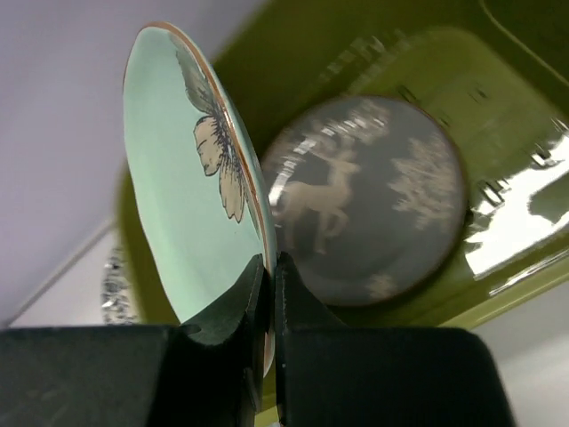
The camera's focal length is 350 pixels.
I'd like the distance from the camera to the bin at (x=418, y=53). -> In camera coordinates, the bin at (x=418, y=53) has a depth of 14.0 in.
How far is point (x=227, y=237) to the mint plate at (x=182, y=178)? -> The distance separating point (x=227, y=237) and the mint plate at (x=182, y=178) is roughly 2.2 in.
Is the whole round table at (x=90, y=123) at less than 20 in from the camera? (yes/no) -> I can't spot any whole round table.
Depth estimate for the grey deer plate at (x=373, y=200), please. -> Seen from the camera, the grey deer plate at (x=373, y=200) lies at a depth of 13.4 in.
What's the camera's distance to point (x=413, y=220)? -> From the look of it, point (x=413, y=220) is 12.5 in from the camera.
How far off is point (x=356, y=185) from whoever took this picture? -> In camera coordinates, point (x=356, y=185) has a depth of 13.9 in.
